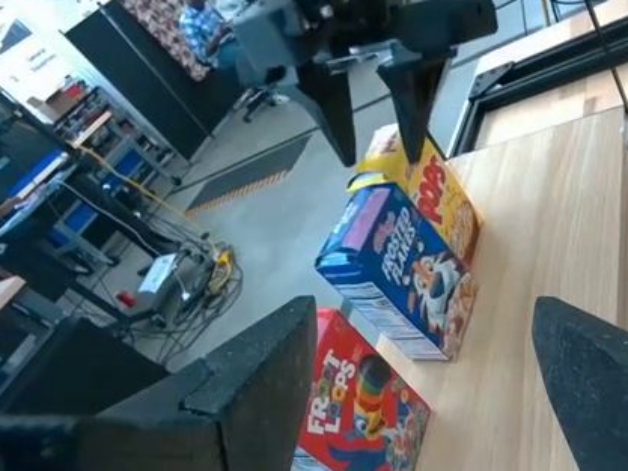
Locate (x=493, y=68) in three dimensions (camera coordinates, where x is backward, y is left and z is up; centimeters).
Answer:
(-67.3, -25.9, 24.2)

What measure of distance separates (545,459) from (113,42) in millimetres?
5540

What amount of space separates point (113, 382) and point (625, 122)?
7.681 ft

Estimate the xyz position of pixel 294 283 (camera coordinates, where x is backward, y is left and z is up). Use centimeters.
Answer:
(-242.3, 8.6, -23.5)

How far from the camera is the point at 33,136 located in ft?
9.47

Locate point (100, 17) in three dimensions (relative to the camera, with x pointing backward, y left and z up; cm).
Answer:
(-494.4, 201.7, 209.1)

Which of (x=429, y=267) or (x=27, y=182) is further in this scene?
(x=27, y=182)

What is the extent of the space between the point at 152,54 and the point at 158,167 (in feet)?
3.76

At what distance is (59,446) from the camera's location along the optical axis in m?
0.04

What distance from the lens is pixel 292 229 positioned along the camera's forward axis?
285.2 cm

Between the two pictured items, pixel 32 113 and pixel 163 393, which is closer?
pixel 163 393

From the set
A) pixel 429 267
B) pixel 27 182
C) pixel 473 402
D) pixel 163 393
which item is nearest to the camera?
pixel 163 393

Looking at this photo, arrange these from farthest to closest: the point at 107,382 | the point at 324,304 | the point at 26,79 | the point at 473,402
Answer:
the point at 26,79
the point at 107,382
the point at 324,304
the point at 473,402

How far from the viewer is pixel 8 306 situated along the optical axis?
7.772 ft

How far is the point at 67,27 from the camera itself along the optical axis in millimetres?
4859

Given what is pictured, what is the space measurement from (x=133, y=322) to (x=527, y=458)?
121.16 inches

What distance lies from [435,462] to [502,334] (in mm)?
98

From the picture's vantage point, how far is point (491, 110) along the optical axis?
0.63 metres

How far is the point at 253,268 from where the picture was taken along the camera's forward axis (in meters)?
2.85

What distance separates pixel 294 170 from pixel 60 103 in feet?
9.26

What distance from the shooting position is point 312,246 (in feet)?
8.42

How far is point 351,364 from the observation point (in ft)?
0.93

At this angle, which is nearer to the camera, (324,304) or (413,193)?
(413,193)
